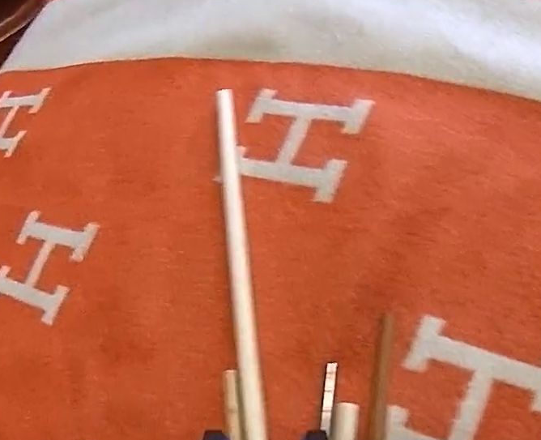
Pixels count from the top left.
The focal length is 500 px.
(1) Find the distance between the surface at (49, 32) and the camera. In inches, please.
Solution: In this image, the depth of the surface at (49, 32) is roughly 11.3 inches.
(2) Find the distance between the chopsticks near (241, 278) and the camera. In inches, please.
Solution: In this image, the depth of the chopsticks near (241, 278) is roughly 6.3 inches.
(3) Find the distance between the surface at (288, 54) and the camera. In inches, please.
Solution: In this image, the depth of the surface at (288, 54) is roughly 8.1 inches.
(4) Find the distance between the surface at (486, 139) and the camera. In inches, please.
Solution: In this image, the depth of the surface at (486, 139) is roughly 6.3 inches.
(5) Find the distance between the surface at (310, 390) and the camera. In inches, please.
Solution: In this image, the depth of the surface at (310, 390) is roughly 5.6 inches.
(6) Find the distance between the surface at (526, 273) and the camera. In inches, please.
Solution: In this image, the depth of the surface at (526, 273) is roughly 5.4 inches.
